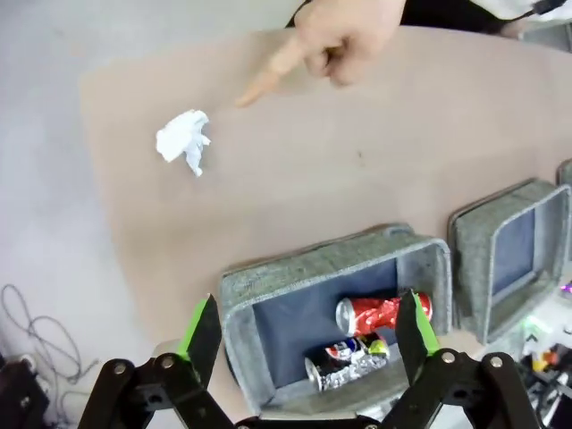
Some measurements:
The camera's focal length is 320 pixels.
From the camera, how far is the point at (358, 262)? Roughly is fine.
34 centimetres
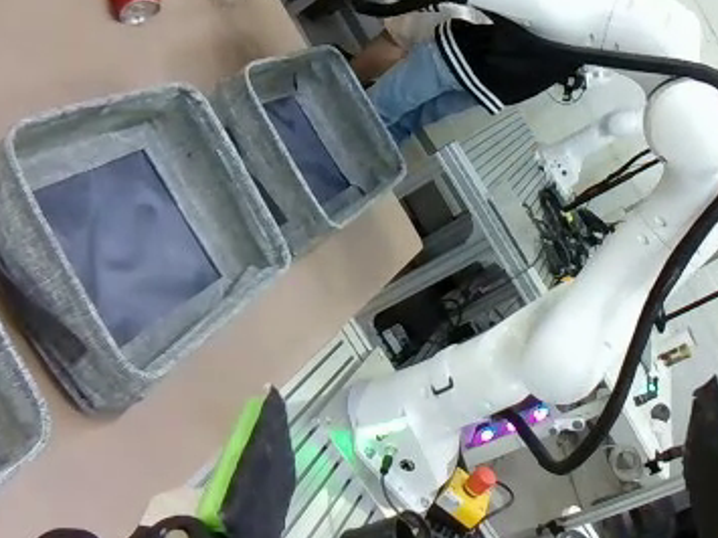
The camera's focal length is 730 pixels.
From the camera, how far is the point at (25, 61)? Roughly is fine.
65 centimetres
